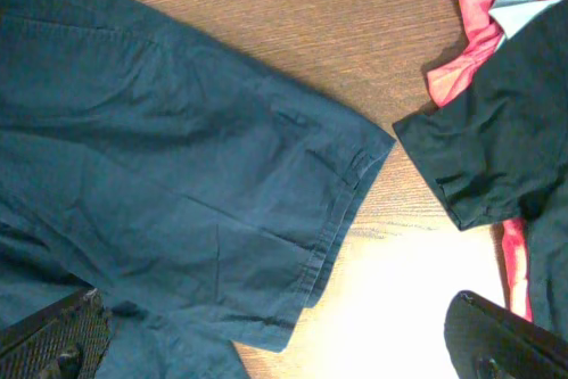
(1) Determine the lateral and vertical displacement of the end effector required to align it with the red garment seen at <479, 38> in the gripper frame.
(A) left by 19 cm, down by 4 cm (B) right by 19 cm, down by 4 cm (C) left by 19 cm, up by 4 cm (D) right by 19 cm, up by 4 cm
Solution: D
(2) How far does the black shirt seen at <552, 105> sit from the gripper fingertips?
(A) 18 cm (B) 37 cm
Solution: B
(3) How far past the fingertips, in the pointing direction, is the red garment seen at <479, 38>?
(A) 29 cm (B) 14 cm
Solution: A
